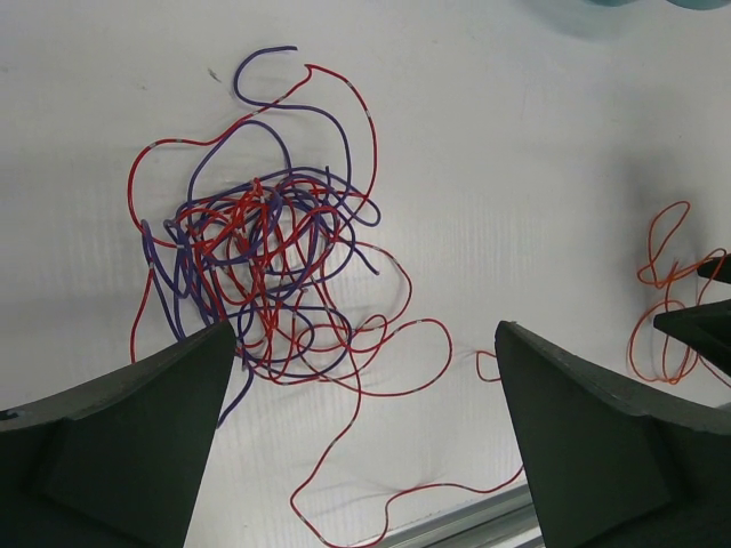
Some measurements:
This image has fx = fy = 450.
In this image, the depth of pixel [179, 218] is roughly 8.4in.
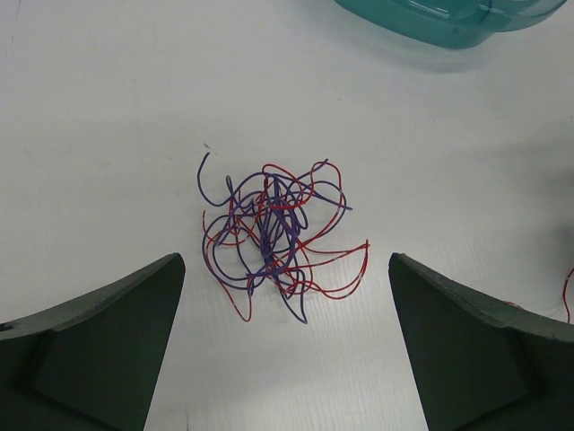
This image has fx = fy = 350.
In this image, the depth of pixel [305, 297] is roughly 11.6in.
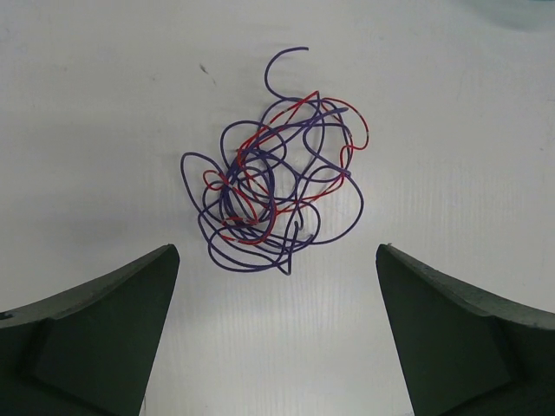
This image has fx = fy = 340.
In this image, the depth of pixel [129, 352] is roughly 4.1in.
